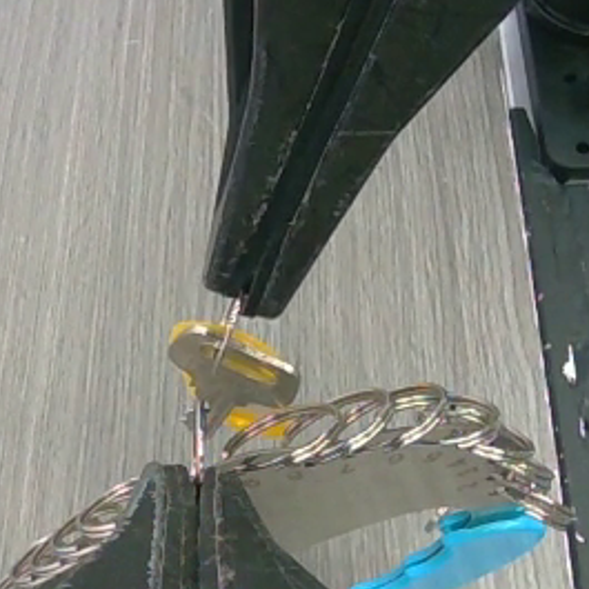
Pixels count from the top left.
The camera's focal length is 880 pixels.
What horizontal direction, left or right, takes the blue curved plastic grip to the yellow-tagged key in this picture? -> left
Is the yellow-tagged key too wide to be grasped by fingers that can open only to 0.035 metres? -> no
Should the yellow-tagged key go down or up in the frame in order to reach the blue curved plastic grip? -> down
